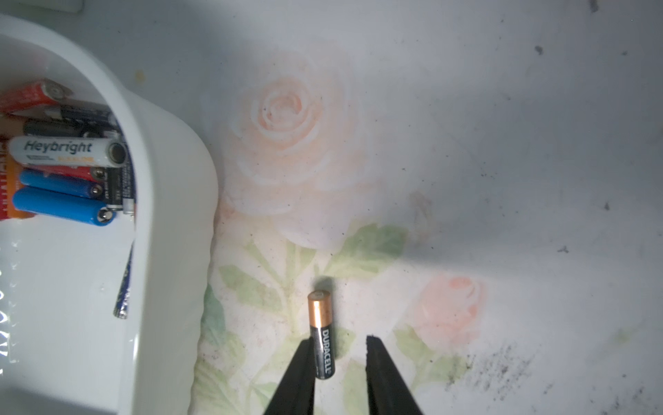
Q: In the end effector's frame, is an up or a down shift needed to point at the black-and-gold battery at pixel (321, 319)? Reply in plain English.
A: In the tool frame, pointing straight at the black-and-gold battery at pixel (321, 319) requires the gripper to move down.
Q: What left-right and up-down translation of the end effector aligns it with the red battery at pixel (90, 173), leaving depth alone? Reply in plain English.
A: Jog 141 mm left and 47 mm up.
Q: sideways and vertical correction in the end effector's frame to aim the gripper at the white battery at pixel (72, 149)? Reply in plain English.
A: In the tool frame, pointing the fingers straight at the white battery at pixel (72, 149) calls for a shift of 136 mm left and 62 mm up.
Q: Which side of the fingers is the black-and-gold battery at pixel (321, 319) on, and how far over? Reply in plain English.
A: For the black-and-gold battery at pixel (321, 319): 8 mm left.
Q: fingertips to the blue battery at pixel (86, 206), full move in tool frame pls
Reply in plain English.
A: Measured from the fingertips in the end effector's frame, the blue battery at pixel (86, 206) lies 144 mm left, 31 mm up and 58 mm forward.
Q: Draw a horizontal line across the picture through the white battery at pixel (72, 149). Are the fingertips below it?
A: Yes.
